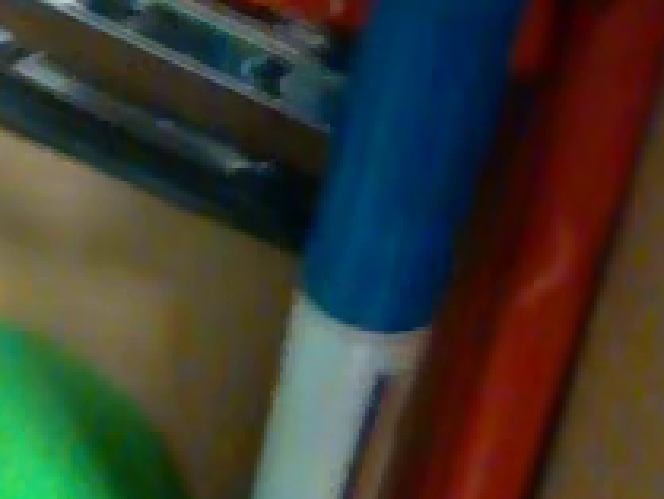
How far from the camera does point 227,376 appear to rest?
0.464 ft

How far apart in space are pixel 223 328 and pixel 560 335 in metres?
0.046

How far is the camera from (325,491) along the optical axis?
4.35 inches

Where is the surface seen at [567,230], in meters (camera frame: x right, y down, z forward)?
(0.024, -0.002, 0.111)

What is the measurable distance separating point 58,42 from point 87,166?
0.056ft

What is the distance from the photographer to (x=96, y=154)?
0.121 m

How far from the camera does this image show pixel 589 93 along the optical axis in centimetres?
10.7

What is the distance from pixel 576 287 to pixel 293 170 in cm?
3.6

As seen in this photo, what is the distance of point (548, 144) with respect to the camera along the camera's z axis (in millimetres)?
109

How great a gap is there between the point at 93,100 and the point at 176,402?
1.76 inches

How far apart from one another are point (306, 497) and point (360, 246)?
0.098 ft

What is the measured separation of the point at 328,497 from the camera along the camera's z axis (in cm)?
11.1

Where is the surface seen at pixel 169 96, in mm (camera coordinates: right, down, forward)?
(-20, -18, 123)

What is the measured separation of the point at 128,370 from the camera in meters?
0.140

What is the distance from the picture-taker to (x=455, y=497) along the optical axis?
0.392 ft

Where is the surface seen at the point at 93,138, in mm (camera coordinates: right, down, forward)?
(-28, -13, 120)

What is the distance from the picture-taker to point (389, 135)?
3.84 inches
